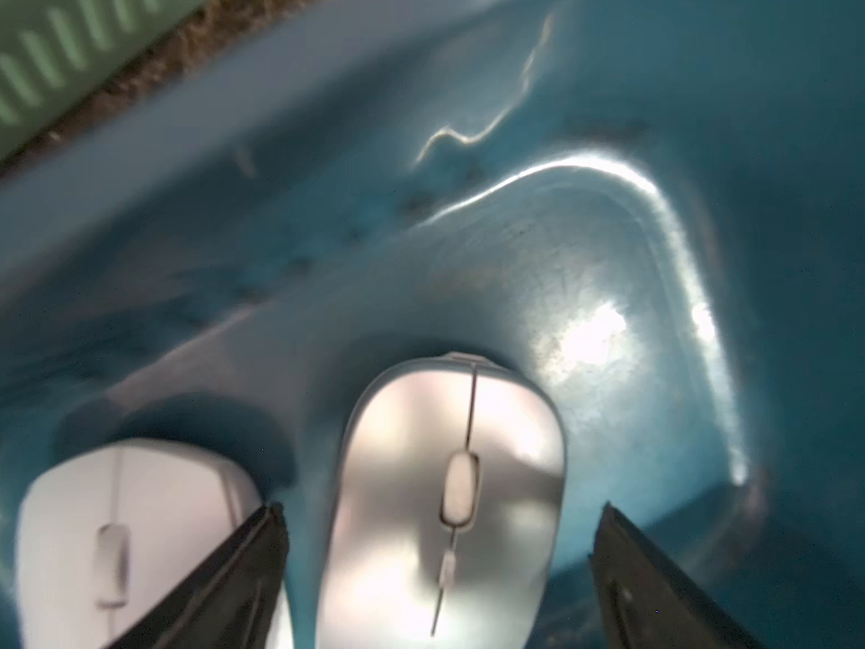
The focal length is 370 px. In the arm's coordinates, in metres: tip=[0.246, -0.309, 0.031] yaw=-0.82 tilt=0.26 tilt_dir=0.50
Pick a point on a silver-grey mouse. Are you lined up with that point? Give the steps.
Silver-grey mouse: pixel (453, 460)
Spot straight below the gripper: (436, 526)
Error right in the picture ≈ 0.004 m
Error up in the picture ≈ 0.019 m
Picture right, in the arm's axes = (cos(yaw), sin(yaw)) = (cos(-0.82), sin(-0.82)) = (0.682, -0.731)
Picture up, in the arm's axes = (-sin(yaw), cos(yaw)) = (0.731, 0.682)
Move = error right · picture right + error up · picture up = 0.004 · (0.682, -0.731) + 0.019 · (0.731, 0.682) = (0.017, 0.010) m
Target = tip + move = (0.246, -0.309) + (0.017, 0.010) = (0.263, -0.299) m
Distance to move = √(0.017² + 0.010²) = 0.01972 m
Lined up (within 0.02 m)? 0.01972 < 0.02, so yes
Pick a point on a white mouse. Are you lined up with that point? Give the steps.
White mouse: pixel (128, 514)
Spot straight below the gripper: (436, 526)
Error right in the picture ≈ -0.075 m
Error up in the picture ≈ 0.006 m
Picture right, in the arm's axes = (cos(yaw), sin(yaw)) = (cos(-0.82), sin(-0.82)) = (0.682, -0.731)
Picture up, in the arm's axes = (-sin(yaw), cos(yaw)) = (0.731, 0.682)
Move = error right · picture right + error up · picture up = -0.075 · (0.682, -0.731) + 0.006 · (0.731, 0.682) = (-0.047, 0.059) m
Target = tip + move = (0.246, -0.309) + (-0.047, 0.059) = (0.199, -0.250) m
Distance to move = √((-0.047)² + 0.059²) = 0.075 m
Lined up (within 0.02 m)? 0.075 ≥ 0.02, so no
